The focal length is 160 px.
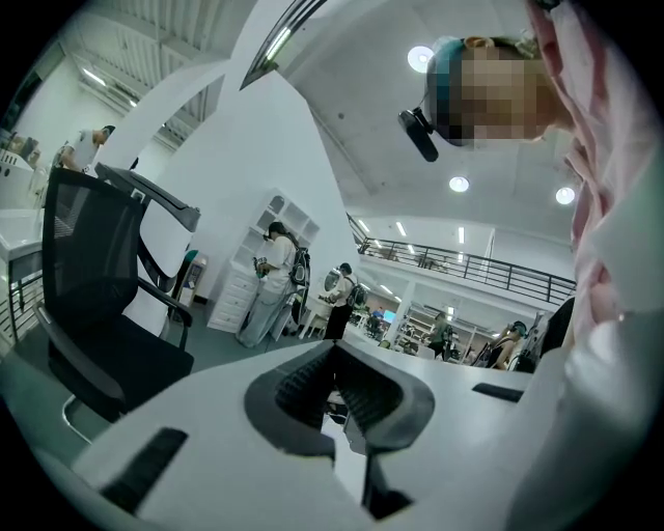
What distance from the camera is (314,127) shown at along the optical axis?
2187 millimetres

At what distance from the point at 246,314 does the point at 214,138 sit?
2.241 meters

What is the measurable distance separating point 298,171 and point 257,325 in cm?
223.9

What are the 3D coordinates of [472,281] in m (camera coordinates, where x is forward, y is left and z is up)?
(3.243, -3.687, -0.457)

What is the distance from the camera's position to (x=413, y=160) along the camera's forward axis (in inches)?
170.37

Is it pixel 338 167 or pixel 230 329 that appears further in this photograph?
pixel 338 167

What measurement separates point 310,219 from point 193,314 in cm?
204.3

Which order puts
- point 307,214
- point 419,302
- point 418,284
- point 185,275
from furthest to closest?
point 419,302 → point 418,284 → point 307,214 → point 185,275

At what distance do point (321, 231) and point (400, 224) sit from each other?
5.544 m

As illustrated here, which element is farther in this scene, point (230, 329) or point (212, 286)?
point (212, 286)

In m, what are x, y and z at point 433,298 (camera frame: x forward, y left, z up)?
(5.130, -3.784, -1.266)

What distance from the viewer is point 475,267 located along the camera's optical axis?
388.8 cm

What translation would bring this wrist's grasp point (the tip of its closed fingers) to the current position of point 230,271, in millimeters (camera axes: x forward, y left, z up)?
(1377, 1063, -22)

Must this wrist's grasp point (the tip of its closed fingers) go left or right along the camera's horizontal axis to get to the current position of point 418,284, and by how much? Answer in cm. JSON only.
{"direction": "right", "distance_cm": 268.4}

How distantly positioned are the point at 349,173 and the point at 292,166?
4.917m

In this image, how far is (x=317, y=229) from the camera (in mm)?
2546

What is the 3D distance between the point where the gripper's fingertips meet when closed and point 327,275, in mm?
3058

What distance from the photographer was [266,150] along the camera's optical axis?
5.990ft

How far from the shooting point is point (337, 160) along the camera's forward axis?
5738 millimetres

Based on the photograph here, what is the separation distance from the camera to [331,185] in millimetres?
2715

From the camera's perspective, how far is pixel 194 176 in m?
1.364

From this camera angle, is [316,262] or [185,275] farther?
[316,262]

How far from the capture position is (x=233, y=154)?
157.8 cm

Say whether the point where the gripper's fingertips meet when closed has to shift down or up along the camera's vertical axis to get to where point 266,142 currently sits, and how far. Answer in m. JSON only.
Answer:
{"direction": "up", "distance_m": 1.773}

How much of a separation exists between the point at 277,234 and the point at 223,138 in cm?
152.0

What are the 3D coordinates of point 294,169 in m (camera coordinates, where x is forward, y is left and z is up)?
(2.173, 0.568, 1.466)

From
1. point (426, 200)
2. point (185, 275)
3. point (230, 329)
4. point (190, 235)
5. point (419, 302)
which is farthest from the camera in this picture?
point (419, 302)
